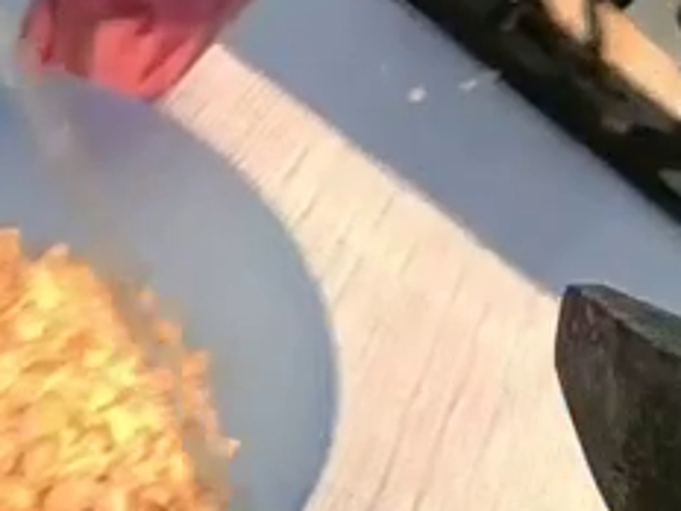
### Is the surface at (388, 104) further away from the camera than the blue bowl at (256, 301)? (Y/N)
Y.

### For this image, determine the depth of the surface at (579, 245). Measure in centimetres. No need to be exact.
About 55 centimetres from the camera.

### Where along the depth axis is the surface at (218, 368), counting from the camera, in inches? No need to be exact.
Roughly 13 inches.

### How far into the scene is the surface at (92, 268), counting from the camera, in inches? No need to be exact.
It's roughly 13 inches from the lens.

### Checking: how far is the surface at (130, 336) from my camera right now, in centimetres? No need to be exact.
Roughly 32 centimetres.

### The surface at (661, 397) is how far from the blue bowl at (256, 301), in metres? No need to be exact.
My estimate is 0.25 metres.

